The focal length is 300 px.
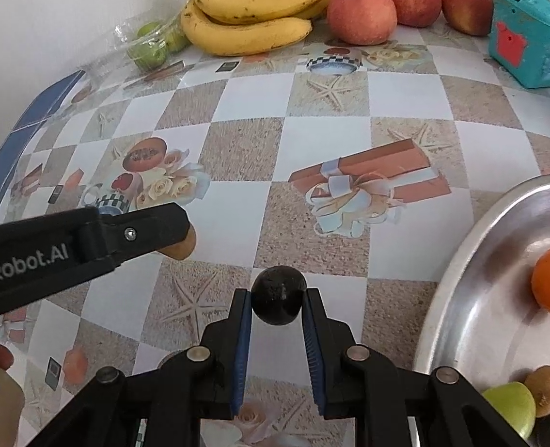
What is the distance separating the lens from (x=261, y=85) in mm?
258

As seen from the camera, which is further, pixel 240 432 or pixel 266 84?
pixel 266 84

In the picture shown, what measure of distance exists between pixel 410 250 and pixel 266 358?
0.100 m

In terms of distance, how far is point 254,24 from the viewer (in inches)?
10.76

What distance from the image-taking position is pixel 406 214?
0.552 ft

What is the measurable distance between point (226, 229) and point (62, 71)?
2.193 ft

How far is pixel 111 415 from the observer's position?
50 mm

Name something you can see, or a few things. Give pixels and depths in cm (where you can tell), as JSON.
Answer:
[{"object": "small dark fruit", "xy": [278, 294], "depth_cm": 12.1}, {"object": "metal plate", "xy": [468, 276], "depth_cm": 12.0}, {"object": "green fruit", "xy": [512, 407]}]

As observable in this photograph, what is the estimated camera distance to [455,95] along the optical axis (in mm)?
201

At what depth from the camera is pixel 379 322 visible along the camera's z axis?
14.5cm

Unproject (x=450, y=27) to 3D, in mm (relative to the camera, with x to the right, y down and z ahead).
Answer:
(217, -241, 259)

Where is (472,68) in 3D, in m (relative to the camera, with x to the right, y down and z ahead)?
(0.194, -0.151, 0.214)

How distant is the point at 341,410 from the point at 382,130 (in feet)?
0.622

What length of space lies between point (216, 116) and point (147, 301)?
0.168m

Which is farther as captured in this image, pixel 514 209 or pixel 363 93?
pixel 363 93

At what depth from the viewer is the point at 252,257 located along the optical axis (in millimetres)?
181

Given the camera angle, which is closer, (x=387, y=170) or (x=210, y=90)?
(x=387, y=170)

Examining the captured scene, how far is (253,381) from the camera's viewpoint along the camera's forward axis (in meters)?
0.145
